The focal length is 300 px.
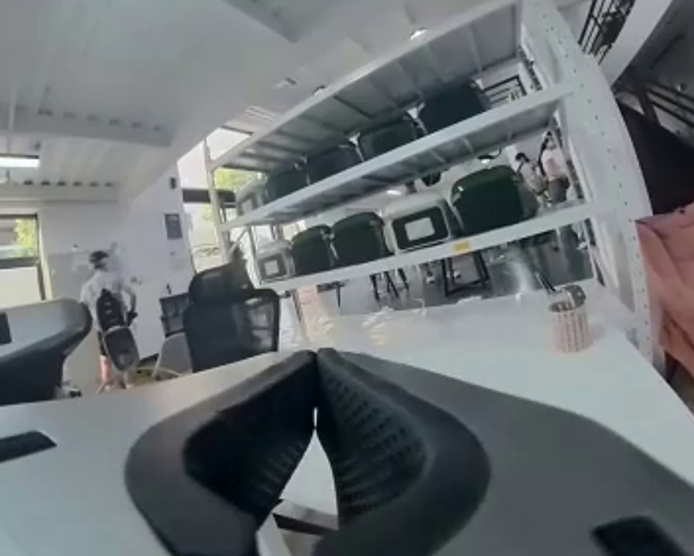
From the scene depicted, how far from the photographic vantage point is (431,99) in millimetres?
1183

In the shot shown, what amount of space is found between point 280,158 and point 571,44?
78.71 inches

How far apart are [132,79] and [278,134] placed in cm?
169.7

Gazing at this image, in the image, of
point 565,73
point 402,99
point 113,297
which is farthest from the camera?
point 113,297

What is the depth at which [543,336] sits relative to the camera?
0.761m

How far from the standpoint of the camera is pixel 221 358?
1.320 metres

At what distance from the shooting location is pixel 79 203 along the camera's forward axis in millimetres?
3530

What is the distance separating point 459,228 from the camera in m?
1.321

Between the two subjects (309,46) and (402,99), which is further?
(309,46)

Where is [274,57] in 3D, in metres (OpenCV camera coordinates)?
(-0.605, -1.881, 2.067)

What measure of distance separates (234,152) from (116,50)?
1392mm

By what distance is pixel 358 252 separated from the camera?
1558 millimetres

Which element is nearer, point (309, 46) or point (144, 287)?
point (309, 46)

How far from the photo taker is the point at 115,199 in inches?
156.91

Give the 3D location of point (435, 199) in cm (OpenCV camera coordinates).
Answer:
(41.0, -34.6, 131.7)

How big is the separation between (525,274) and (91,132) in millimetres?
5499

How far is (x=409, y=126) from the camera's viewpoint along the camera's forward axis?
127.9 centimetres

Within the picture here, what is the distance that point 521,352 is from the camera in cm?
73.0

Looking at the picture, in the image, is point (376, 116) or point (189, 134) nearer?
point (376, 116)

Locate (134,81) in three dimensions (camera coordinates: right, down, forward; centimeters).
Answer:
(-189.2, -167.3, 187.1)

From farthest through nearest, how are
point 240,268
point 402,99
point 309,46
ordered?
point 309,46
point 402,99
point 240,268

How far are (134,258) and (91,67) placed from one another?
11.253ft

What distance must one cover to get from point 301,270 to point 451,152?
1.086 meters
